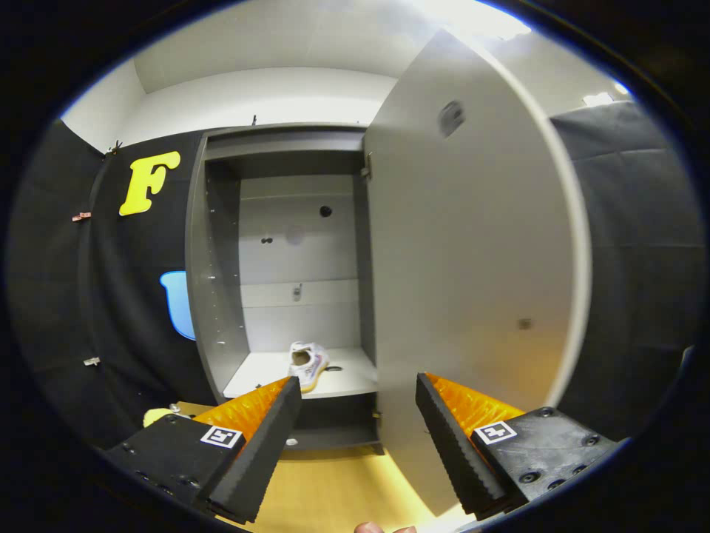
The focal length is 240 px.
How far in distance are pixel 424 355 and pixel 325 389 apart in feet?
0.927

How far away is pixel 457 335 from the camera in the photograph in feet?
0.648

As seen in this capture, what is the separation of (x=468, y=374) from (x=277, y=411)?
0.161m

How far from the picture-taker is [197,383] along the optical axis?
67.5 centimetres

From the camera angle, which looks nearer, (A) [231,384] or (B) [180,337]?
(A) [231,384]

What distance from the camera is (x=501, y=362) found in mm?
139

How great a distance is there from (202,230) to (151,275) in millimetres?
557

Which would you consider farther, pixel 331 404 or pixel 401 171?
pixel 331 404

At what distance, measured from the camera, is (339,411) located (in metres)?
0.571

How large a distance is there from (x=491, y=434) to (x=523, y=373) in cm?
8.7

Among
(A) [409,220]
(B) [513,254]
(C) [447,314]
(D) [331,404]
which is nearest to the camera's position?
(B) [513,254]

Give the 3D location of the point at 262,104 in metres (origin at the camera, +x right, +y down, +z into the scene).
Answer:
(-0.500, -1.003, 0.948)

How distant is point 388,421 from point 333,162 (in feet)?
2.293

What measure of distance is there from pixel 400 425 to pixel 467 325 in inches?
11.00

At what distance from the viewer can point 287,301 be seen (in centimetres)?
67.2

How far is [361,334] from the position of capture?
69.3 cm

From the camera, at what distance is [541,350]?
0.352 ft

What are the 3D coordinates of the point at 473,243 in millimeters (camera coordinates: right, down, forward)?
(94, -21, 177)

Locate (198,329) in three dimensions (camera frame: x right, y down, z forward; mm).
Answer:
(-278, 125, 352)

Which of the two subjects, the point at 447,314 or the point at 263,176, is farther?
the point at 263,176

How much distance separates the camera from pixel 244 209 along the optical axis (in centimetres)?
66.3

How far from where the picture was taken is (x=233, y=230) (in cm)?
60.7

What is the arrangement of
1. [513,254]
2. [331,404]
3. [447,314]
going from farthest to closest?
[331,404] → [447,314] → [513,254]
